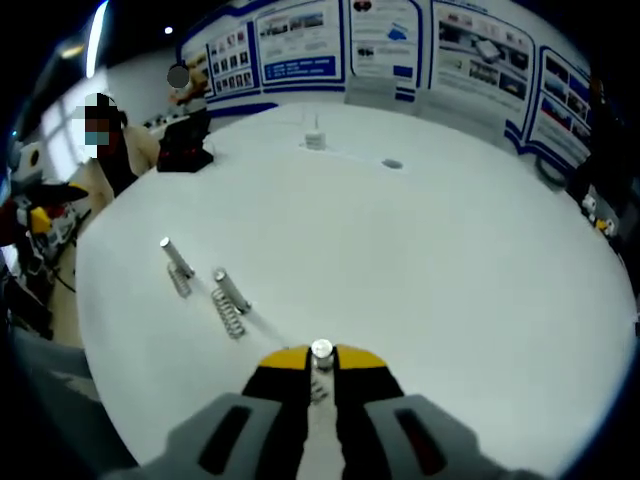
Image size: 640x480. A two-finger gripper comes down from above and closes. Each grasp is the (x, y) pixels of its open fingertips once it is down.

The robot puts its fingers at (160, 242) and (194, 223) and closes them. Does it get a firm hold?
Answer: No

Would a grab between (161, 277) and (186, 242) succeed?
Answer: Yes

